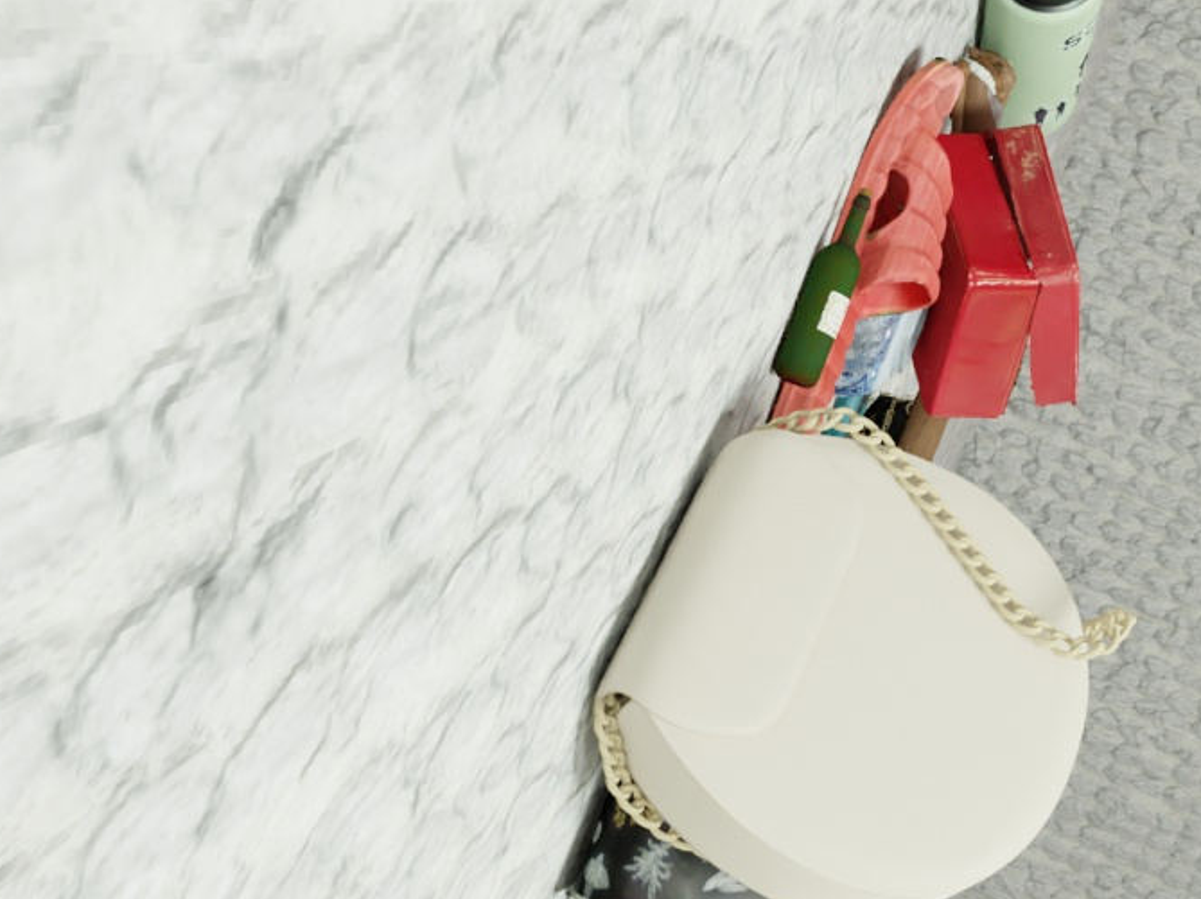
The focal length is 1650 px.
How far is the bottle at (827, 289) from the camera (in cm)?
84.5
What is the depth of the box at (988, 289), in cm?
106.0
